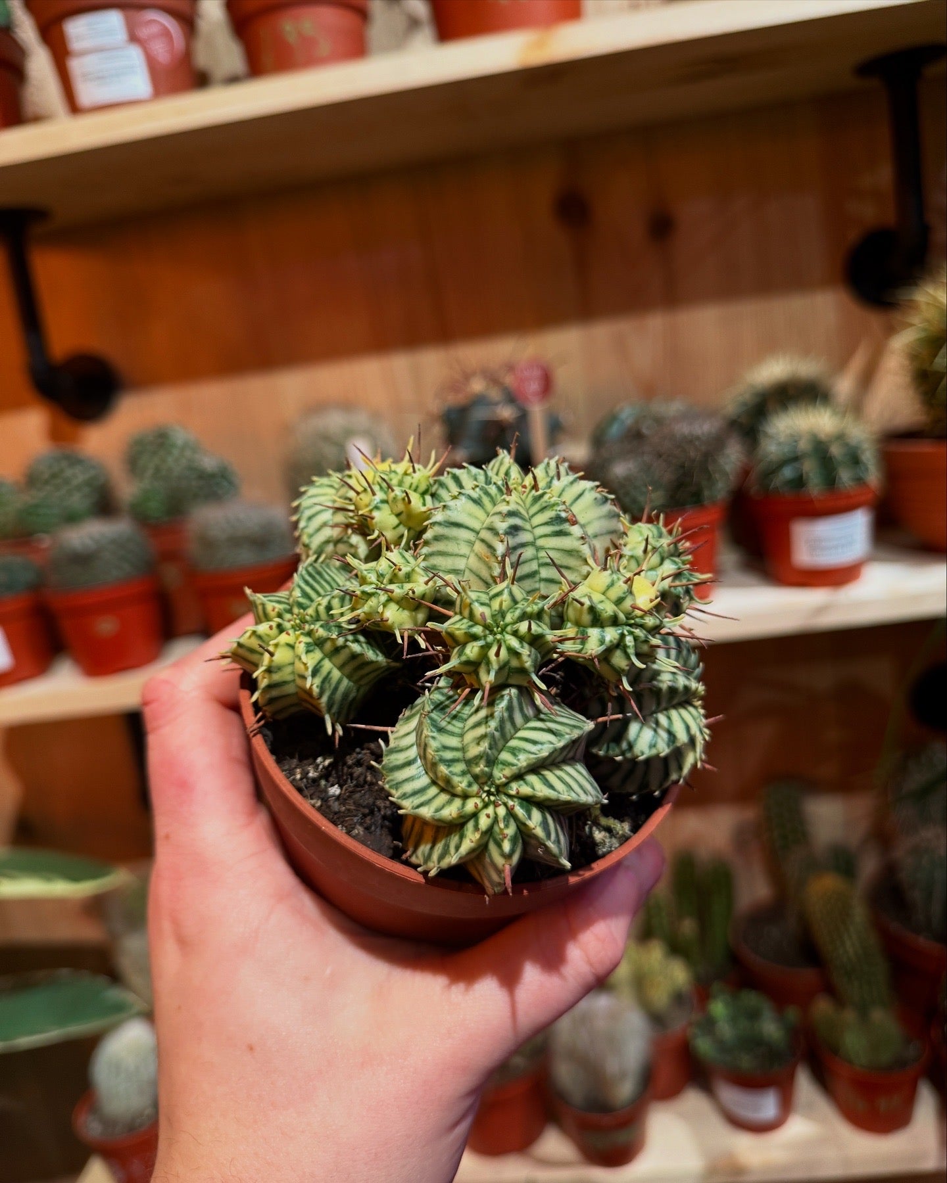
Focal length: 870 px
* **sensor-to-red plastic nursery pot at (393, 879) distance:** 20 cm.
